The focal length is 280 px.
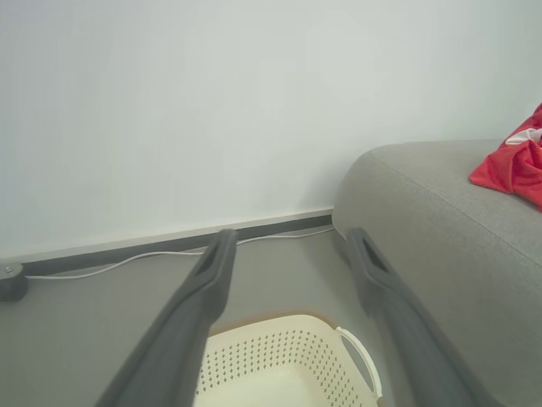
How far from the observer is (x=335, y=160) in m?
0.827

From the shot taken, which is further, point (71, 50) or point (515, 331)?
point (71, 50)

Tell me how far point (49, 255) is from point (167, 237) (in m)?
0.264

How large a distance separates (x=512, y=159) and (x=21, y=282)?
3.361 ft

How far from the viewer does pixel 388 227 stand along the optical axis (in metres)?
0.566

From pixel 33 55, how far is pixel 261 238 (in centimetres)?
64.8

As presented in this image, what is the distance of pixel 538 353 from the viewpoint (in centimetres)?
32.0

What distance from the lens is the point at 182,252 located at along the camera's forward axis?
30.43 inches

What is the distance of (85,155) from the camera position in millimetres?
593

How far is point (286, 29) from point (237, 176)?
355 mm

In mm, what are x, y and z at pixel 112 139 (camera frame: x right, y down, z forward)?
(-322, -131, 595)

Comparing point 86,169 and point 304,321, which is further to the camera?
point 86,169

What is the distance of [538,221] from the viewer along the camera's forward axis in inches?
14.91

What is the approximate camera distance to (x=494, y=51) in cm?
77.1

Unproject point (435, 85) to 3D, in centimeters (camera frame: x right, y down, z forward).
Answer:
(48.8, -35.4, 78.3)

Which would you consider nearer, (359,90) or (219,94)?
(219,94)

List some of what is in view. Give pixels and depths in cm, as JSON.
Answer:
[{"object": "basket", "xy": [284, 350], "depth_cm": 50.7}, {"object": "seat", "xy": [471, 242], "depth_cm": 40.8}]

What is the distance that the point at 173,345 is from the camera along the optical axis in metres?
0.066
